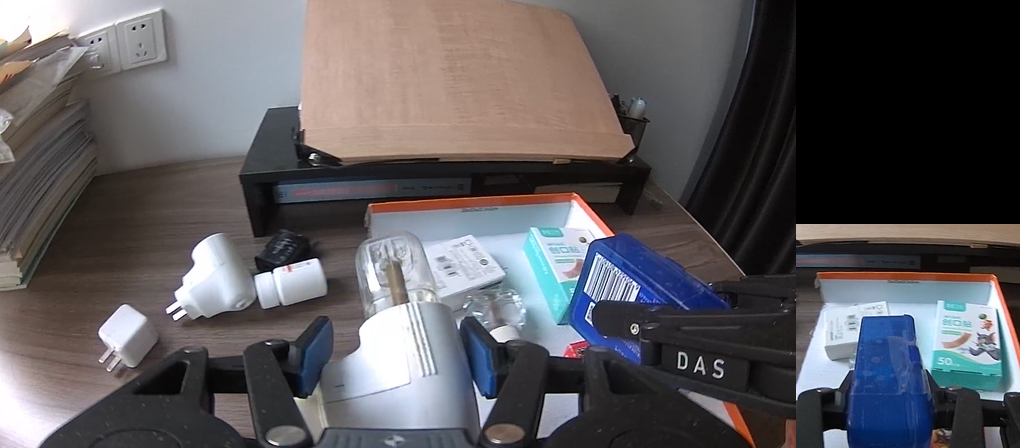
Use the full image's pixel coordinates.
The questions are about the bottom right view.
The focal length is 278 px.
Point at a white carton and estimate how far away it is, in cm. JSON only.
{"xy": [844, 336], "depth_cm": 29.5}
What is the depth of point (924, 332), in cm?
32.7
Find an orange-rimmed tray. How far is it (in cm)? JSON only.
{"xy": [923, 290], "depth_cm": 35.1}
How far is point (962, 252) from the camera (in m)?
0.334
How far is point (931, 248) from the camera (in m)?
0.336
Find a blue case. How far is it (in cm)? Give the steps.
Pixel: (887, 373)
Endpoints: (851, 385), (928, 383)
Apparent size = √((928 - 851)² + (385 - 383)²) = 77 px
True size ≈ 3.0 cm
Depth = focal length × true size / apparent size = 278 × 3.0 / 77 = 10.8 cm
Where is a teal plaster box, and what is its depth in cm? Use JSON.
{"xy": [966, 344], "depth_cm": 27.0}
